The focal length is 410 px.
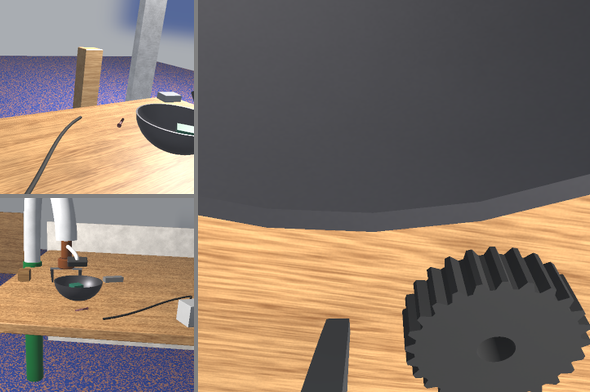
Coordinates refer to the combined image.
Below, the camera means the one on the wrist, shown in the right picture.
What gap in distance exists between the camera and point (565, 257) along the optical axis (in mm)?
134

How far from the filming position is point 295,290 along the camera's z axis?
0.452ft

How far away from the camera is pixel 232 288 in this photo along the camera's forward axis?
0.136 meters

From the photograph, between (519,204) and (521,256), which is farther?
(521,256)

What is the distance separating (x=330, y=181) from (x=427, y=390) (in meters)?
0.139

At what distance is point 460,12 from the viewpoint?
75 millimetres

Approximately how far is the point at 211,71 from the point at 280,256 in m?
0.075

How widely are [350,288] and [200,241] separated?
0.050 metres

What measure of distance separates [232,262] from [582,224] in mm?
109

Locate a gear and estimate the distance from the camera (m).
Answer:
[488, 311], 0.123 m

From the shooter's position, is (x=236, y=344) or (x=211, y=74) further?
(x=236, y=344)

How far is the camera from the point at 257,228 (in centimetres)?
12.4

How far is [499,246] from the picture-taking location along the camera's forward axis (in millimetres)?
131

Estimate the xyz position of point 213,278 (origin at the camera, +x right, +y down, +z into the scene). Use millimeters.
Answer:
(-60, 27, 134)

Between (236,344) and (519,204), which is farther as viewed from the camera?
(236,344)

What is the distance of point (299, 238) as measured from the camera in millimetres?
127

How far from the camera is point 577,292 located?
0.142 m

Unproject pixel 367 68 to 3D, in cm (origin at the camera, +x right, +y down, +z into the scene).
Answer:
(-0.5, -2.2, 7.2)
